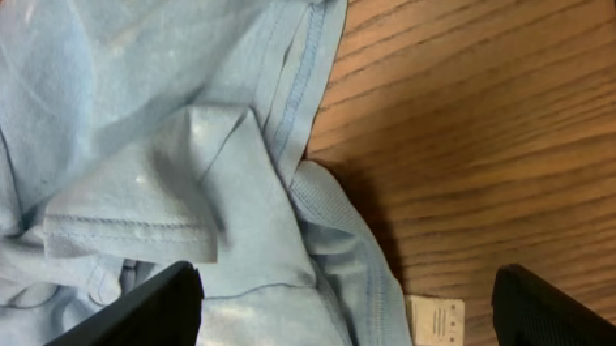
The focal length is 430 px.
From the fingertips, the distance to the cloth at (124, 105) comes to 0.136 metres.
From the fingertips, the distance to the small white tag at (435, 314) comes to 0.131 metres.
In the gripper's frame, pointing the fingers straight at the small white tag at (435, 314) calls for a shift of 0.043 metres to the right and 0.095 metres down.
